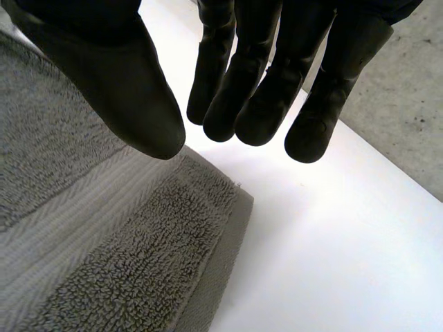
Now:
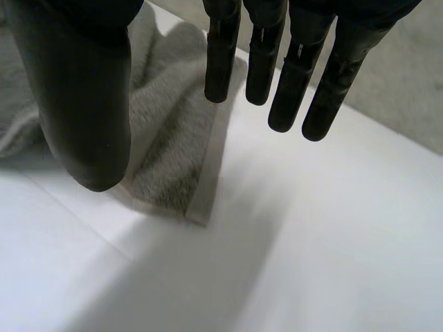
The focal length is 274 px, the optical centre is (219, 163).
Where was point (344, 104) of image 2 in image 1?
[424, 188]
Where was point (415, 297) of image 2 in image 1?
out of view
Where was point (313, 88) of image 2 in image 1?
[387, 159]
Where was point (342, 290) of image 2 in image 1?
out of view
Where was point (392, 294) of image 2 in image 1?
out of view
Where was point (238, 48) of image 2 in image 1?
[304, 91]
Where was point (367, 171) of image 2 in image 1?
out of view
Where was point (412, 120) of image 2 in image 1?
out of view
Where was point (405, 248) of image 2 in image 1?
out of view
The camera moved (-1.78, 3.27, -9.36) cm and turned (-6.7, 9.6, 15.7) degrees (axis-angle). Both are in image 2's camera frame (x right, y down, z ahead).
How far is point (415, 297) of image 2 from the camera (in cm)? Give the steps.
Match in image 1: out of view, so can't triangulate
Depth by eye ≈ 30.5 cm
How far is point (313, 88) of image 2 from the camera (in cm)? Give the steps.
Match in image 1: (387, 159)
Lens distortion: small
Without the rotation = (387, 159) rotated by (6.7, -9.6, -15.7) degrees = (321, 92)
Parallax in x = 321 − 313 = 8 px, too small to triangulate
Depth by eye ≈ 58.5 cm
